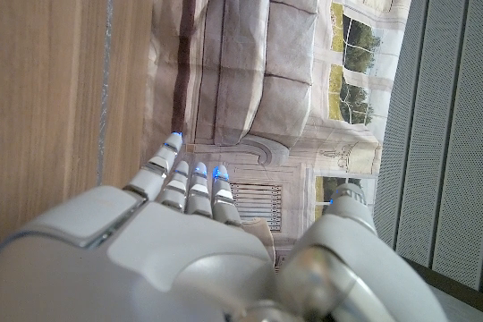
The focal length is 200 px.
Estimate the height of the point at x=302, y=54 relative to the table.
It's 0.414 m up.
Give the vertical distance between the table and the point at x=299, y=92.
Its height is 0.412 m.
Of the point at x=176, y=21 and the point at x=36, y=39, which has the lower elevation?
The point at x=36, y=39 is lower.
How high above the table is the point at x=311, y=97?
Its height is 0.449 m.
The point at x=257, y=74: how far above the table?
Its height is 0.286 m.
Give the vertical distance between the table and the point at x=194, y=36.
Its height is 0.115 m.
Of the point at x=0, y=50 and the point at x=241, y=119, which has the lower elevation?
It's the point at x=0, y=50.
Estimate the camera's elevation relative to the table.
It's 0.127 m up.
